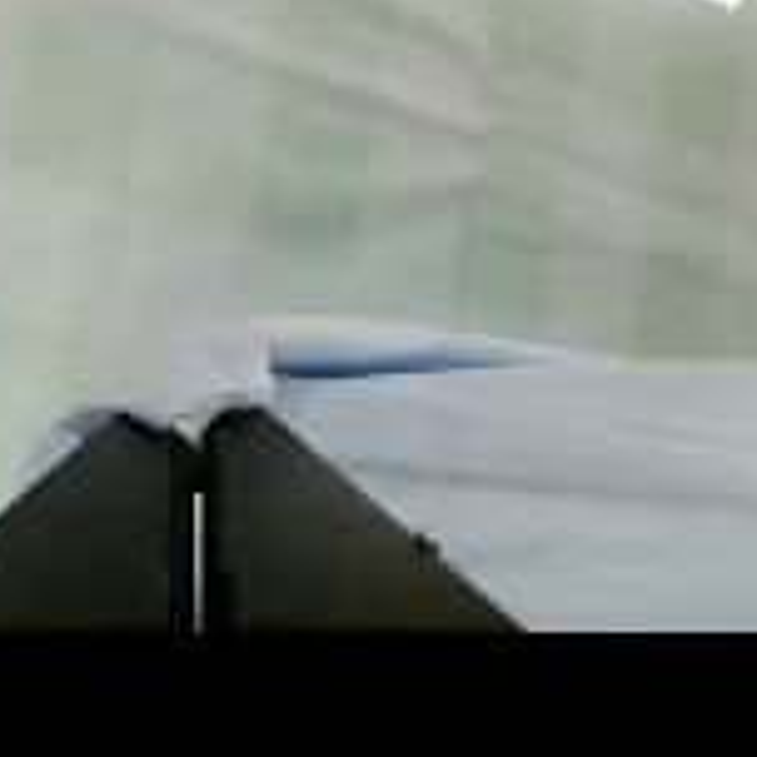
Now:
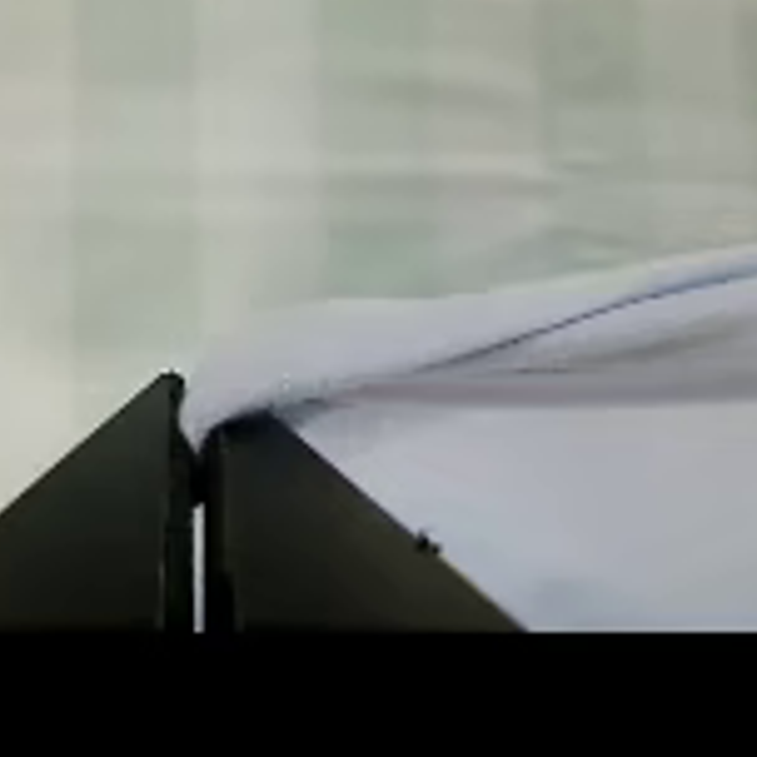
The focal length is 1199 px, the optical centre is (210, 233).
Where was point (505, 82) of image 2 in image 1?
[463, 1]
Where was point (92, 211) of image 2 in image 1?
[50, 11]
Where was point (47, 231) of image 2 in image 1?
[1, 18]
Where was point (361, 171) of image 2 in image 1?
[317, 47]
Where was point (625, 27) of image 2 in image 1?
out of view
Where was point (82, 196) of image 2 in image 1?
out of view
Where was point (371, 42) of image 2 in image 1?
out of view
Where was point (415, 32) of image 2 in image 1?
out of view
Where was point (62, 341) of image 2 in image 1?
out of view
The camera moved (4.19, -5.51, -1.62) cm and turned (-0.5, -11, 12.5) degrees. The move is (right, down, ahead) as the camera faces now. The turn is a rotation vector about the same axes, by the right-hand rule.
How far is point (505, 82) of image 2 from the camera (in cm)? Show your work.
In image 1: (463, 1)
Lens distortion: small
Corrected for the turn = (463, 1) rotated by (0.5, 11, -12.5) degrees = (653, -102)
Shift in y = -102 − 82 = -184 px
Pixels from centre = -102 − 233 = -335 px
Depth = (focal length × move down − pixels from centre × move ahead) ÷ shift = (1199 × (-5.51) − (-335) × (-1.62)) ÷ (-184) = (-6606.49 − 542.7) ÷ (-184) = -7149.19 ÷ (-184) = 38.9 cm
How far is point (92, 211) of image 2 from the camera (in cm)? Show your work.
In image 1: (50, 11)
Lens distortion: small
Corrected for the turn = (50, 11) rotated by (0.5, 11, -12.5) degrees = (234, 17)
Shift in y = 17 − 211 = -194 px
Pixels from centre = 17 − 233 = -216 px
Depth = (focal length × move down − pixels from centre × move ahead) ÷ shift = (1199 × (-5.51) − (-216) × (-1.62)) ÷ (-194) = (-6606.49 − 349.92) ÷ (-194) = -6956.41 ÷ (-194) = 35.9 cm
